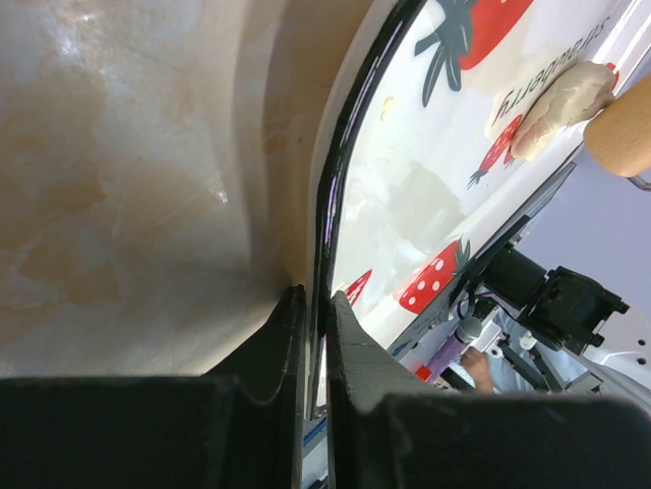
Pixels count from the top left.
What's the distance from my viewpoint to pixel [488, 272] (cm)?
56 centimetres

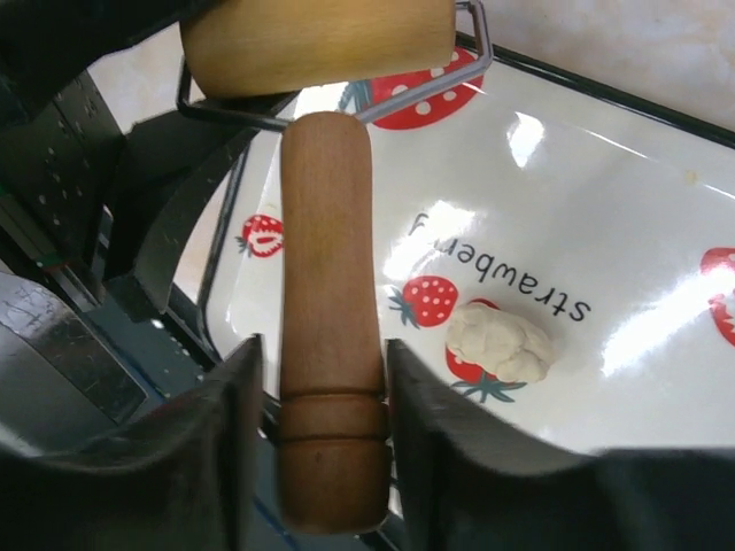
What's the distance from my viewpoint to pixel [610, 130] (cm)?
24 centimetres

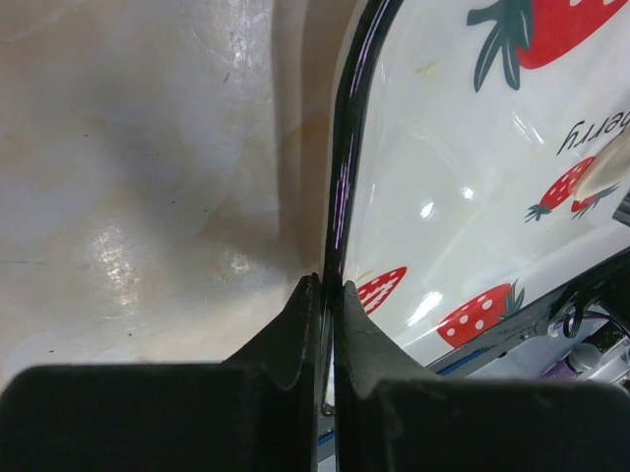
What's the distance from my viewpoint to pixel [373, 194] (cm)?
13 centimetres

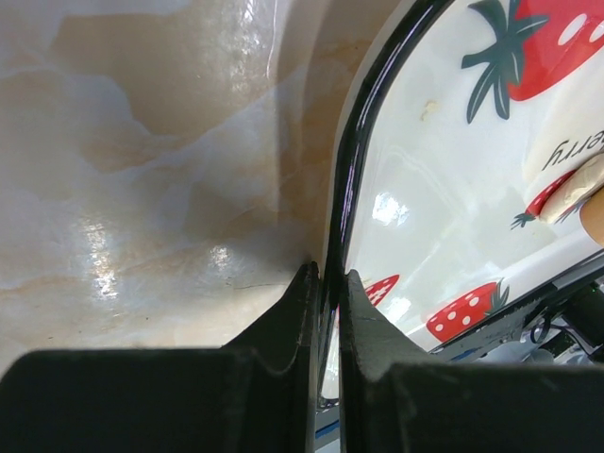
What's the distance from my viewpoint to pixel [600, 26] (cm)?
13 centimetres

